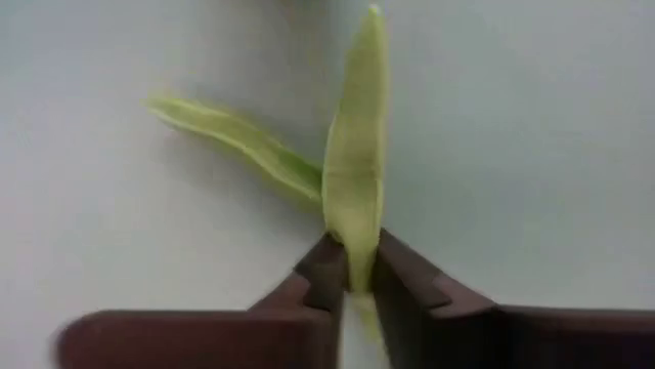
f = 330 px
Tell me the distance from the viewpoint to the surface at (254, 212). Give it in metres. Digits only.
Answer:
0.106
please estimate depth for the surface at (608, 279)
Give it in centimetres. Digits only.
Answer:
10.3
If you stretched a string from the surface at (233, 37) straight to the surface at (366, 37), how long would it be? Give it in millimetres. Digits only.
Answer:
37
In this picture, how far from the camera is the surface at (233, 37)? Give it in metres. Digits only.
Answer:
0.091
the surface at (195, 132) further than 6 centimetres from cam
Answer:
yes
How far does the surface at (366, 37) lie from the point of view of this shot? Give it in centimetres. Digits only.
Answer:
8.5
